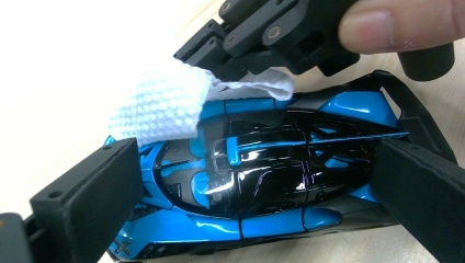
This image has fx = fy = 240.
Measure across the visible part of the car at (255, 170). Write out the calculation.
Physical size ~ 6.1 cm
Endpoints: (244, 99), (267, 242)
Size in pixels = sqrt((267 - 244)**2 + (242 - 99)**2) = 145 px
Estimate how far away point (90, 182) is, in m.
0.057
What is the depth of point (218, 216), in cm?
8.7
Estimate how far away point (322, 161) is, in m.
0.093
